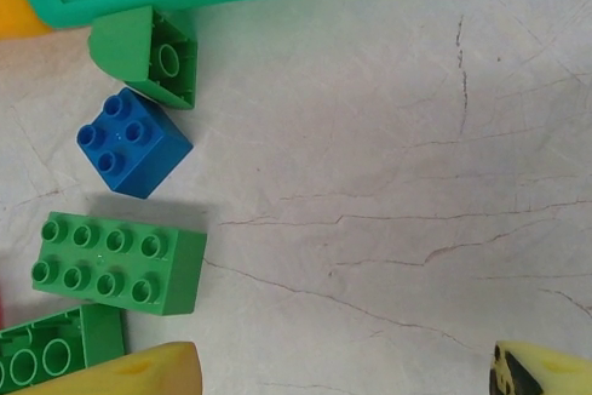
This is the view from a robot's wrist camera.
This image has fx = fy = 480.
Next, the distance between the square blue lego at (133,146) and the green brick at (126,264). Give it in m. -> 0.046
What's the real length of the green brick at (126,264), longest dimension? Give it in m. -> 0.065
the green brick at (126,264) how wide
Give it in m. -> 0.031
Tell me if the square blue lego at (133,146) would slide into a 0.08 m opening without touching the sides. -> yes
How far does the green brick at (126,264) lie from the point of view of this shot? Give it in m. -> 0.176
